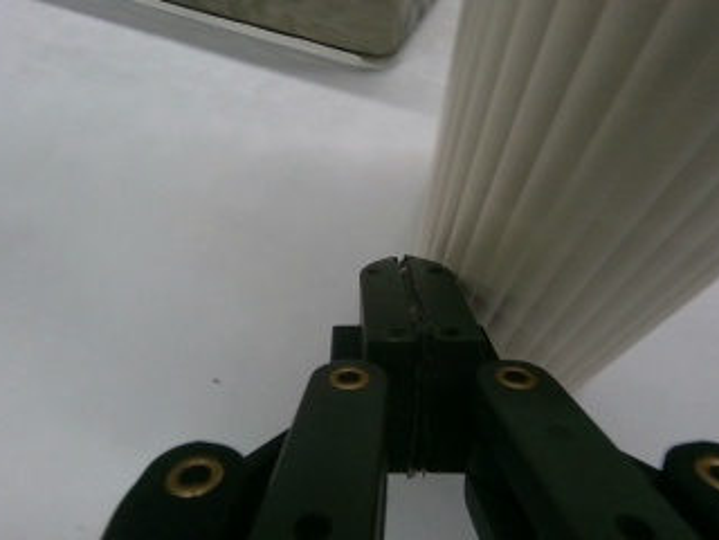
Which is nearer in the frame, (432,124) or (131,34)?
(432,124)

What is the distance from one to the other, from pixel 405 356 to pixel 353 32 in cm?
16.0

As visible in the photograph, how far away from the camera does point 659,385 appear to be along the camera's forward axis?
0.138m

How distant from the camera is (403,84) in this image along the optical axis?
0.203 meters

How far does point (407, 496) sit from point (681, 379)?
8.6 centimetres

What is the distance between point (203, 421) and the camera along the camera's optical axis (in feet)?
0.432

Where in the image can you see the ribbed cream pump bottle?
(612, 169)

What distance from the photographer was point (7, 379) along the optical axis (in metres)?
0.137

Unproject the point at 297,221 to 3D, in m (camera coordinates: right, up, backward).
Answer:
(-0.021, 0.016, -0.166)

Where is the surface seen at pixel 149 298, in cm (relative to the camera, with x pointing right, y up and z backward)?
(-6.5, -0.9, -15.1)

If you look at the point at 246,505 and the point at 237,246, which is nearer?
the point at 246,505

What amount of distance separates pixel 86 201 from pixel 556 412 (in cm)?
16.7

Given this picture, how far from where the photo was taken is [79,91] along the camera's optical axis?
7.86 inches

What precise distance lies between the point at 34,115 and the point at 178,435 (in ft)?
0.481

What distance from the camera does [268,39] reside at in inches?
8.53

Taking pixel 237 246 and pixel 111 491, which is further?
pixel 237 246

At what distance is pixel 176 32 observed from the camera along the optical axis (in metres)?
0.221

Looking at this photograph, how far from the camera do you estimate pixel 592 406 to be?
0.135 metres
